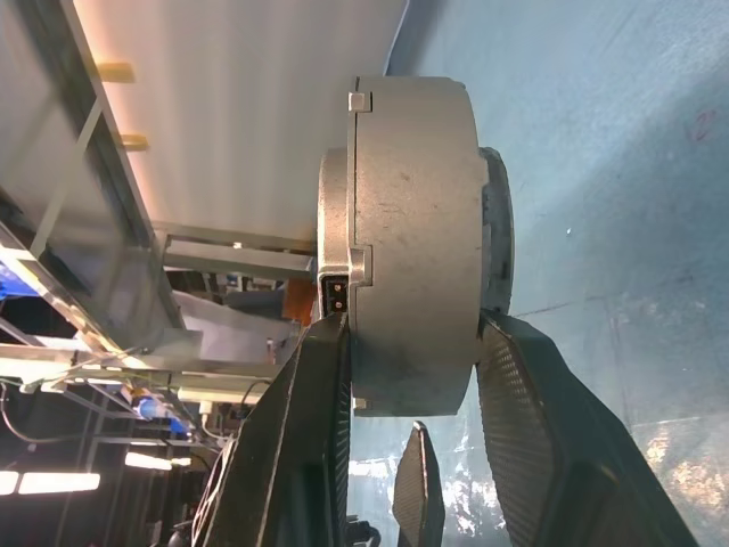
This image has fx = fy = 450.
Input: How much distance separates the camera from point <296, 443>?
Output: Approximately 6.1cm
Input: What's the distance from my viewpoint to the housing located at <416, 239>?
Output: Approximately 8.6cm
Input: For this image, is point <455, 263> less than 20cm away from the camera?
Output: Yes
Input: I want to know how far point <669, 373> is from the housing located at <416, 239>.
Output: Approximately 11.7cm
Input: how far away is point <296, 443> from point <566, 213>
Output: Approximately 19.1cm
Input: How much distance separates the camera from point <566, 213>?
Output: Approximately 21.0cm
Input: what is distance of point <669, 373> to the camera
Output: Approximately 14.6cm
